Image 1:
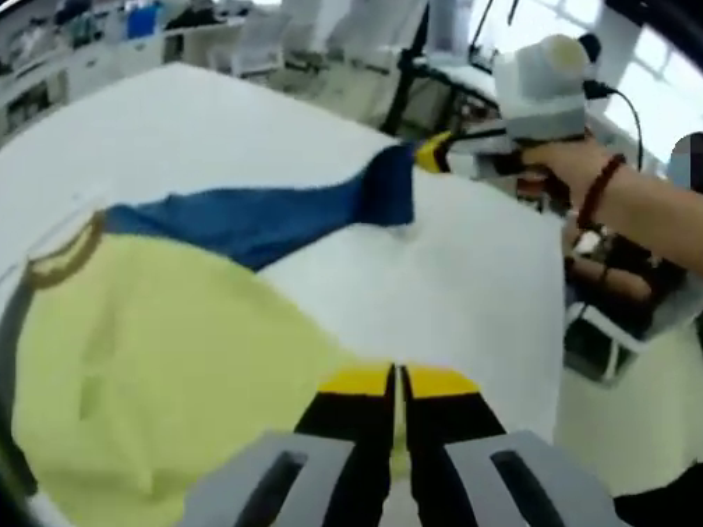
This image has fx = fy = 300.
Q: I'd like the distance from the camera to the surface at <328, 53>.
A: ~264.6 centimetres
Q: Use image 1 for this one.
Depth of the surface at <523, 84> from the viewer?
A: ~14.1 centimetres
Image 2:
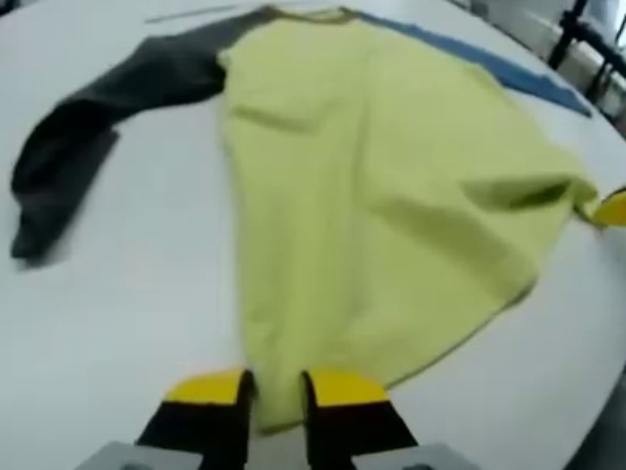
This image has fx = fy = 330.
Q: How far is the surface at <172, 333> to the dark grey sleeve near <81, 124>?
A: ~15.7 centimetres
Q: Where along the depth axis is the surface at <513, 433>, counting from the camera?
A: ~11.6 centimetres
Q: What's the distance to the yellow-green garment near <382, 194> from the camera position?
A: ~17.9 centimetres
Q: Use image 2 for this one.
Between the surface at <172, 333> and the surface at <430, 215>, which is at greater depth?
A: the surface at <430, 215>
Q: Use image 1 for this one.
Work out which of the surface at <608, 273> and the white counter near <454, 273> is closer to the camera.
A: the white counter near <454, 273>
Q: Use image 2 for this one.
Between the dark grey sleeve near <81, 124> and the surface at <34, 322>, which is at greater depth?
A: the dark grey sleeve near <81, 124>
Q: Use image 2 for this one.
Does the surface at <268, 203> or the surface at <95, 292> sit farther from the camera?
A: the surface at <268, 203>
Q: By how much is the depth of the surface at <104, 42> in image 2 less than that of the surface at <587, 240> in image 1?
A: 45.7 centimetres
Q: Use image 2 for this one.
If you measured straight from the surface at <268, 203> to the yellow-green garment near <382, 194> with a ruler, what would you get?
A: ~6.3 centimetres
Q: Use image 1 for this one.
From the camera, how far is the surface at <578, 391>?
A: ~61.2 centimetres
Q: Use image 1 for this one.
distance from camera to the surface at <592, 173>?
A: ~14.1 centimetres
